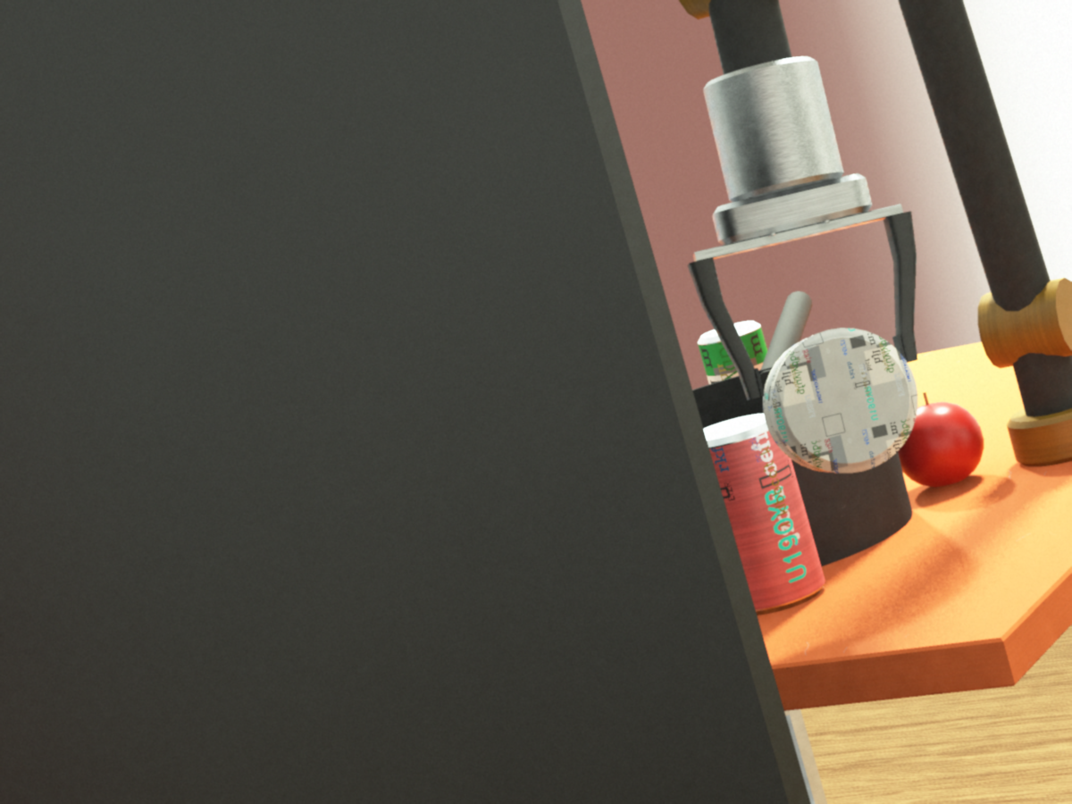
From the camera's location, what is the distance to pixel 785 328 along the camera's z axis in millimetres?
1974

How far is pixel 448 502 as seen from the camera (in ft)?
4.036

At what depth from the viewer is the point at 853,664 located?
1.489m

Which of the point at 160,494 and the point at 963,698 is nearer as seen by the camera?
the point at 160,494

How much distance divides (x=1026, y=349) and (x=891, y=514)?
0.172m

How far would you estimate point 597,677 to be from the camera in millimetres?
1214

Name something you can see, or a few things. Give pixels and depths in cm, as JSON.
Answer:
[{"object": "can", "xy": [766, 515], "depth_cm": 162.9}]

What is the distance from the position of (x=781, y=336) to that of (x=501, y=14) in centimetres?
85.3

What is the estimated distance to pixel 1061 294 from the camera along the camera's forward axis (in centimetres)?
181.5

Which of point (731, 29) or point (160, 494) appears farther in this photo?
point (731, 29)

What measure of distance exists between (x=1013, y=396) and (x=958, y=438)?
308 mm

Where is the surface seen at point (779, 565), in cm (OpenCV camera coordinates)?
(15.9, 10.7, 163.4)

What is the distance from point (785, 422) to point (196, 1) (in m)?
0.470

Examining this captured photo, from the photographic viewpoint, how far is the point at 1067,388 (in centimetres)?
182.9

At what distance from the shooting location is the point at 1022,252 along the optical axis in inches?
71.13

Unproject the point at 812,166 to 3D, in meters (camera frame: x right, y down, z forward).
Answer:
(0.168, -0.143, 1.517)

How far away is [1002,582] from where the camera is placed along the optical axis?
155.4 centimetres
